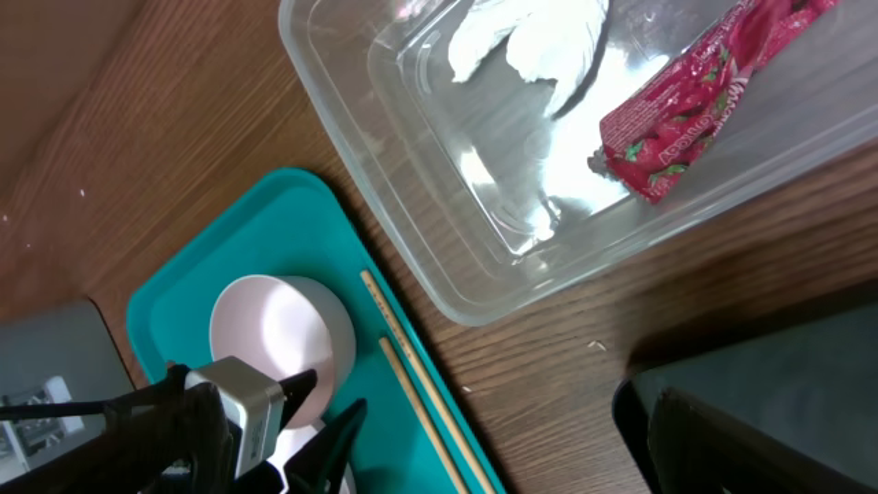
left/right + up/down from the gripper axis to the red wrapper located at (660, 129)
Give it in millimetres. right by 109 and up by 33
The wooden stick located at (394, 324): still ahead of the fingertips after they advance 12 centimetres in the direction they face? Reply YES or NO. YES
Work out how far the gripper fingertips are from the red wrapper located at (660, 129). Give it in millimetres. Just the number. 188
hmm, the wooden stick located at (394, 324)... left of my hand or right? left
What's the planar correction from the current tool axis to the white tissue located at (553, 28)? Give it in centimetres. right by 6.3 and up by 7.9
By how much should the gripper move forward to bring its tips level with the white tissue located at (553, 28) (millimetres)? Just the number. 195
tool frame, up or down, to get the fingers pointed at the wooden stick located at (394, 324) down
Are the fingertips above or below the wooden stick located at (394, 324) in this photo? below
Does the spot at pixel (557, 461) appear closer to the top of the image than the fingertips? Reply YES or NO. NO
